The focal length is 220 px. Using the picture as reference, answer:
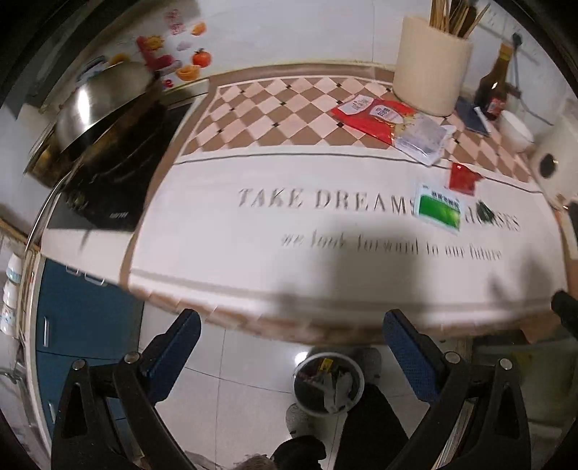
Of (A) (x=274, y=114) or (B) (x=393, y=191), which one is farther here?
(A) (x=274, y=114)

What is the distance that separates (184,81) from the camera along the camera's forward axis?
0.490 metres

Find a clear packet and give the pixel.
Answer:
(422, 139)

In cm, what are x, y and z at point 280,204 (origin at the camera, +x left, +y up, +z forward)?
(1.7, 5.7, 30.8)

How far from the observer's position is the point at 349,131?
354 millimetres

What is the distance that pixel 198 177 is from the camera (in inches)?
14.08

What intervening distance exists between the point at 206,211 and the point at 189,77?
52.0 cm

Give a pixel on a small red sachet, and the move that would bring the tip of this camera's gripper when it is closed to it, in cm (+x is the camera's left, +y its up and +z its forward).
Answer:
(462, 177), offset (-29.0, 15.1, 15.4)

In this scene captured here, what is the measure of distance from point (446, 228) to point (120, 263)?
1.781 ft

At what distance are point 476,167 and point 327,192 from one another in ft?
0.997

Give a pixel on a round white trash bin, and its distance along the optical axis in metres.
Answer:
[328,385], 0.708 metres

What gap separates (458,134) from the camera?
0.327 metres

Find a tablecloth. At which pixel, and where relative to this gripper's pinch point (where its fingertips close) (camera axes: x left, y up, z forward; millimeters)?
[325,231], offset (-42, 53, 151)

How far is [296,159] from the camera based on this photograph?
1.115ft

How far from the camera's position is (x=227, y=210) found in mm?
317

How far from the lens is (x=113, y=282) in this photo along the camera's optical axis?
31.5 cm

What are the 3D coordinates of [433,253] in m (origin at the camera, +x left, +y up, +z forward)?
(-0.184, -0.010, 0.248)

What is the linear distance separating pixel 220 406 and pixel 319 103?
1280mm

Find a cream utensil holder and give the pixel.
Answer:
(431,61)

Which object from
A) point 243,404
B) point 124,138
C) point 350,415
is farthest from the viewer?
point 243,404

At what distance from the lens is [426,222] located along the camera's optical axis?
266mm

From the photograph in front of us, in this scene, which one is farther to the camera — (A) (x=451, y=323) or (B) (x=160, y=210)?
(B) (x=160, y=210)

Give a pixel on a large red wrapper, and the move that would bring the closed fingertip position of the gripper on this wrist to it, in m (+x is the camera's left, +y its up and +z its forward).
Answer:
(375, 115), offset (-0.163, 0.288, 0.228)
